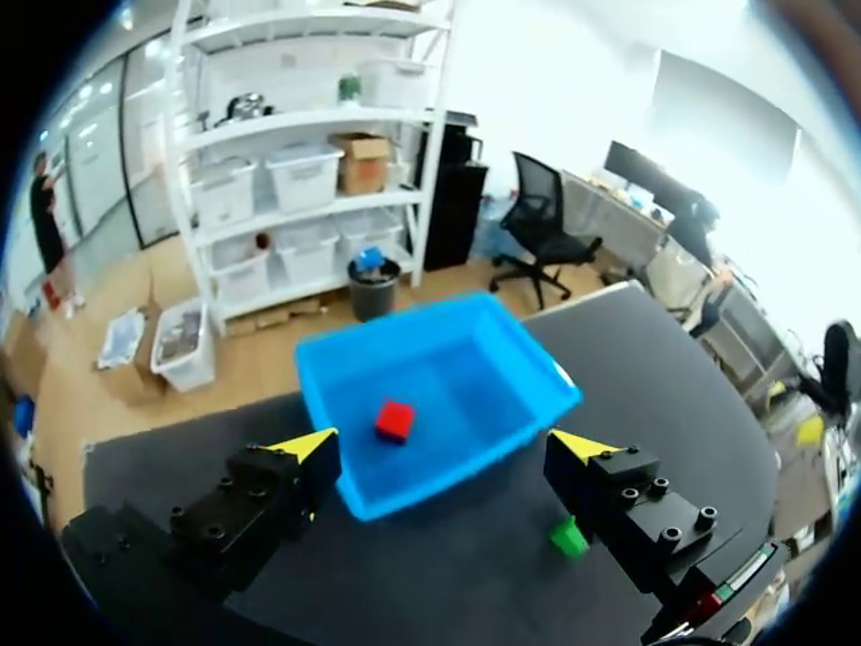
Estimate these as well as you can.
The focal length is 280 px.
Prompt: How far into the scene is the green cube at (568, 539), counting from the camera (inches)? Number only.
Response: 7.3

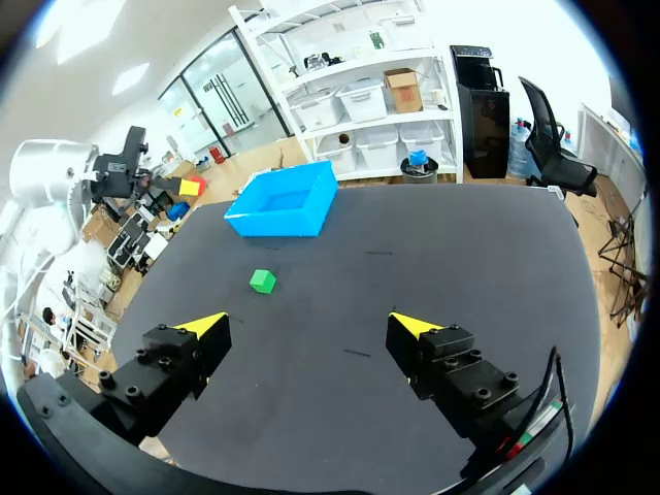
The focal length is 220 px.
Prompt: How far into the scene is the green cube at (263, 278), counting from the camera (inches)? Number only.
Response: 14.0

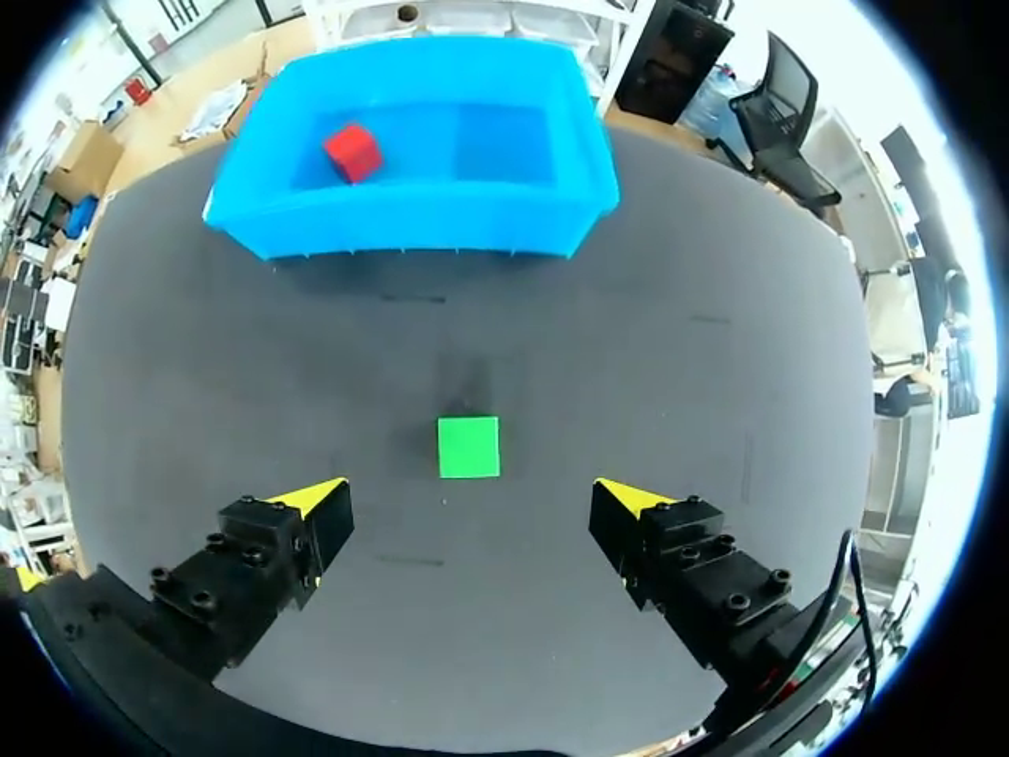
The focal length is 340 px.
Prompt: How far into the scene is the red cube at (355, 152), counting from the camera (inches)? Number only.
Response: 6.8

